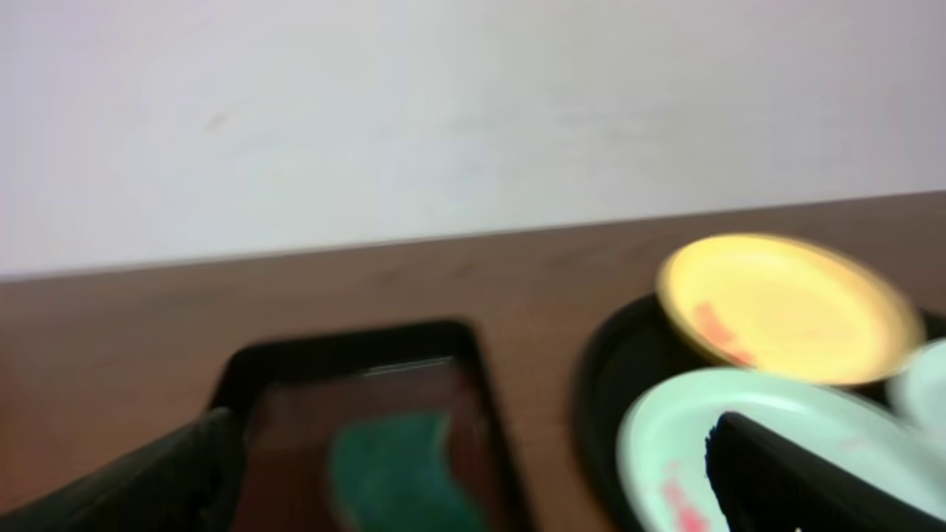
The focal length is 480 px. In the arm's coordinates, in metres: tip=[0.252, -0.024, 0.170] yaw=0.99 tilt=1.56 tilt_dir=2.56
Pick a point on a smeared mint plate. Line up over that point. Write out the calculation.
Smeared mint plate: at (689, 445)
Going straight down, the gripper lands: below the picture
Gap right in the picture ≈ 0.133 m
Gap up in the picture ≈ 0.154 m
Picture right, in the arm's axes = (cos(yaw), sin(yaw)) = (cos(0.99), sin(0.99)) = (0.549, 0.836)
Picture up, in the arm's axes = (-sin(yaw), cos(yaw)) = (-0.836, 0.549)
Move = gap right × picture right + gap up × picture up = 0.133 × (0.549, 0.836) + 0.154 × (-0.836, 0.549) = (-0.056, 0.196) m
Target = tip + move = (0.252, -0.024) + (-0.056, 0.196) = (0.196, 0.172) m
Length of the move = √((-0.056)² + 0.196²) = 0.204 m
Lined up before moving (within 0.02 m)? 0.204 ≥ 0.02, so no
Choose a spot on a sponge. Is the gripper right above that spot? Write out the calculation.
Sponge: at (390, 473)
Going straight down, the gripper lands: below the picture
Gap right in the picture ≈ -0.053 m
Gap up in the picture ≈ 0.119 m
Picture right, in the arm's axes = (cos(yaw), sin(yaw)) = (cos(0.99), sin(0.99)) = (0.549, 0.836)
Picture up, in the arm's axes = (-sin(yaw), cos(yaw)) = (-0.836, 0.549)
Move = gap right × picture right + gap up × picture up = -0.053 × (0.549, 0.836) + 0.119 × (-0.836, 0.549) = (-0.129, 0.021) m
Target = tip + move = (0.252, -0.024) + (-0.129, 0.021) = (0.123, -0.003) m
Length of the move = √((-0.129)² + 0.021²) = 0.131 m
Lined up (within 0.02 m)? 0.131 ≥ 0.02, so no
